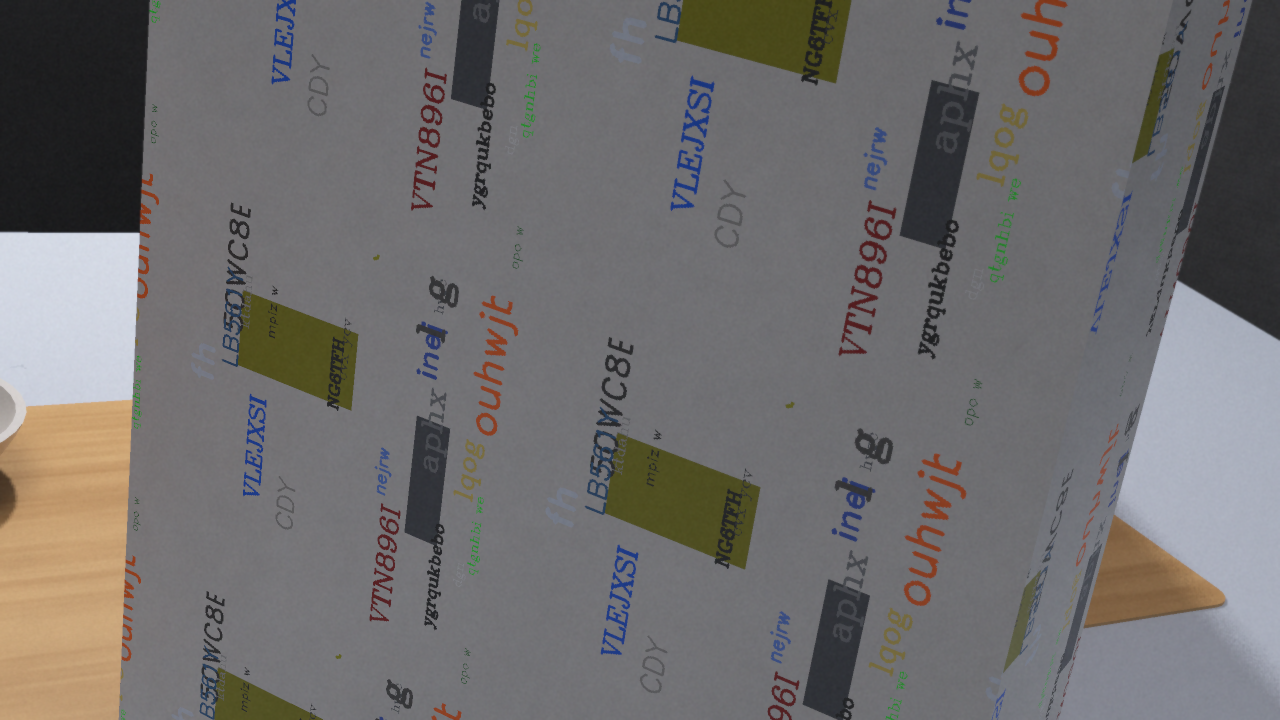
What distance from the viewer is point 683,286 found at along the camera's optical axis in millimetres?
307

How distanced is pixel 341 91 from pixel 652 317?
0.237ft

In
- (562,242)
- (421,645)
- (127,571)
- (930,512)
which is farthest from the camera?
(127,571)

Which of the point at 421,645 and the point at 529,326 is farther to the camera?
the point at 421,645

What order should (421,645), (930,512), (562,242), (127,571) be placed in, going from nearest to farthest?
(930,512) < (562,242) < (421,645) < (127,571)

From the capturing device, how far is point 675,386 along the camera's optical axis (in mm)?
313

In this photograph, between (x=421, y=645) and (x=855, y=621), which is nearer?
(x=855, y=621)

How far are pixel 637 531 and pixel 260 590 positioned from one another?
94 millimetres

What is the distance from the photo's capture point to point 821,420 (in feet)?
0.987

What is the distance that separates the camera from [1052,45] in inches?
10.45

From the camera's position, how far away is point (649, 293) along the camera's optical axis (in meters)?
0.311

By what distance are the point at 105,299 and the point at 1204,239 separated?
276.6cm

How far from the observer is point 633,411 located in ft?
1.047

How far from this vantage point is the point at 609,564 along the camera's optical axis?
1.084ft

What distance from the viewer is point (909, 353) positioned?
29.0 cm

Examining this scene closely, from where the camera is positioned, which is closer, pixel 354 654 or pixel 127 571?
pixel 354 654

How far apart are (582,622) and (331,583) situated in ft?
0.192

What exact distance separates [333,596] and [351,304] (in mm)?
62

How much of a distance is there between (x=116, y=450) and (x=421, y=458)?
279 mm

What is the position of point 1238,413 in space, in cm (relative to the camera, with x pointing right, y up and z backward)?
(24.9, -2.2, -77.2)

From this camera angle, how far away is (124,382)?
0.645 m

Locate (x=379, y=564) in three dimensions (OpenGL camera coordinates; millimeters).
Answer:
(-50, -40, -359)

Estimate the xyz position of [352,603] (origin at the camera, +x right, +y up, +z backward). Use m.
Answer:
(-0.057, -0.048, -0.365)
